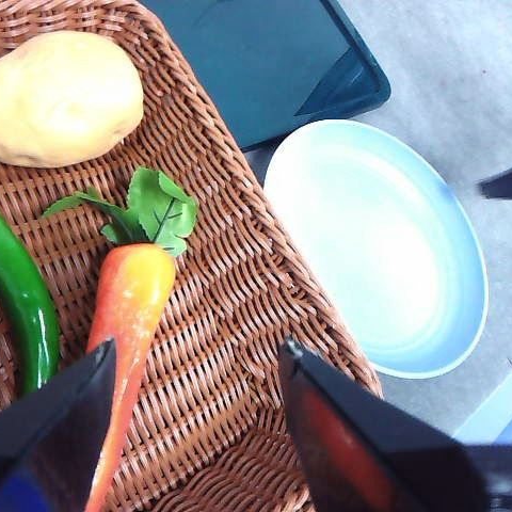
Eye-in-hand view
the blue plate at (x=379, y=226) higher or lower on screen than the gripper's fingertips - higher
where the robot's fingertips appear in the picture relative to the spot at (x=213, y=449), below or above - above
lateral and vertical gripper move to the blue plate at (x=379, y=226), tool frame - 14.3 centimeters to the right; 4.1 centimeters down
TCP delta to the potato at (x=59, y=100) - 6.7 centimeters to the left; 6.0 centimeters up; 13.0 centimeters forward
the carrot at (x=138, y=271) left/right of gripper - left
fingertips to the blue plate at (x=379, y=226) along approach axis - 25.5 centimeters
